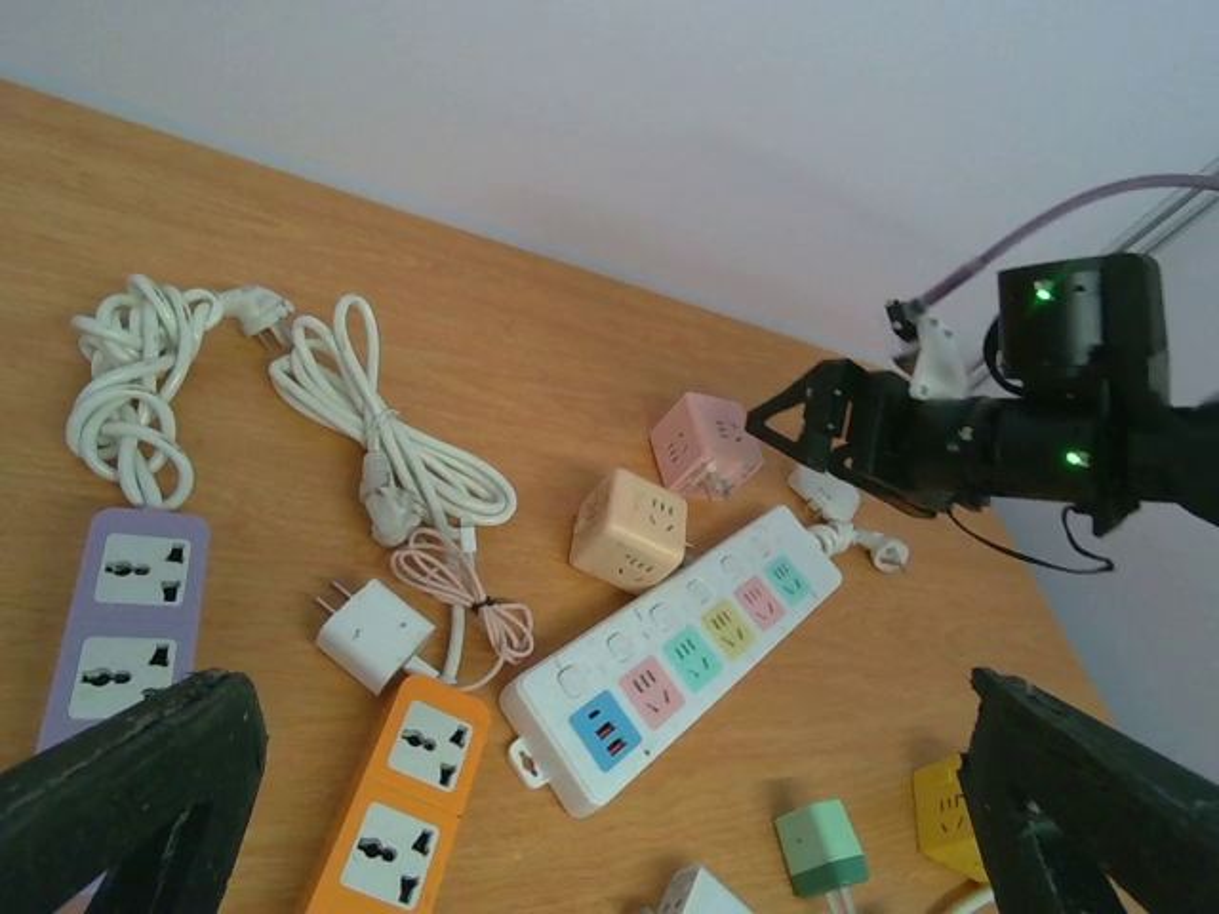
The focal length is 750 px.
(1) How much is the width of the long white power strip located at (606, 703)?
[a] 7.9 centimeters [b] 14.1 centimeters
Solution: [a]
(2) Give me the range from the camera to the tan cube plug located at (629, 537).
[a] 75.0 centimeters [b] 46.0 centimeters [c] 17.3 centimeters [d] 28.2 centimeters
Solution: [b]
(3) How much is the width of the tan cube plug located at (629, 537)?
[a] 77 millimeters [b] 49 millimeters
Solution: [a]
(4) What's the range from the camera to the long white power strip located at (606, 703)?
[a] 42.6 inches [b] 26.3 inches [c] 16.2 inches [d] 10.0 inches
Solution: [c]
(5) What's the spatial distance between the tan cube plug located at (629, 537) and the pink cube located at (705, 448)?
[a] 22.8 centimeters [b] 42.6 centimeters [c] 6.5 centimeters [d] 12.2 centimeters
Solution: [d]
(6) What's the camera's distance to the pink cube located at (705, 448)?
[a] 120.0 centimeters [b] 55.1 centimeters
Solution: [b]
